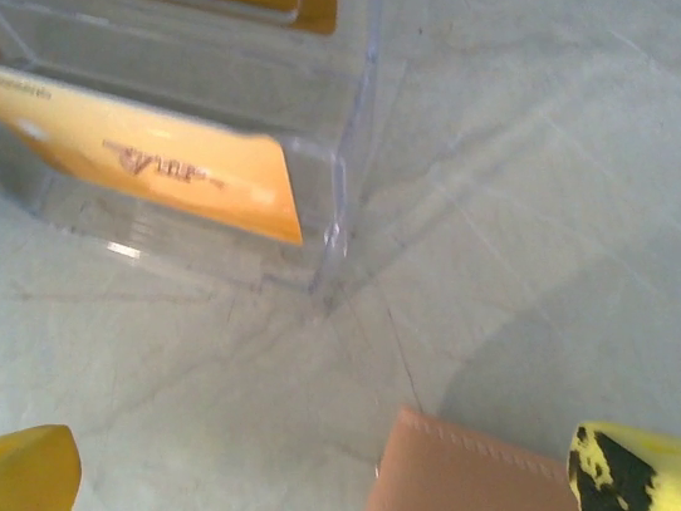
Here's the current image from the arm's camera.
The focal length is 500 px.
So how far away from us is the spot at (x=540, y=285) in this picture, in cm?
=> around 14.0 centimetres
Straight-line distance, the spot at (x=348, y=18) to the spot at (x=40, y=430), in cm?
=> around 14.3 centimetres
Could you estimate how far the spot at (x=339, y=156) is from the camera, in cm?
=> around 15.1 centimetres
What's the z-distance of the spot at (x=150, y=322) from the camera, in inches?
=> around 5.7 inches
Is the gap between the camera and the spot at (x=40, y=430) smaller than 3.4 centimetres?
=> no
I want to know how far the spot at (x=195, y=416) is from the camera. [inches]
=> around 5.5 inches
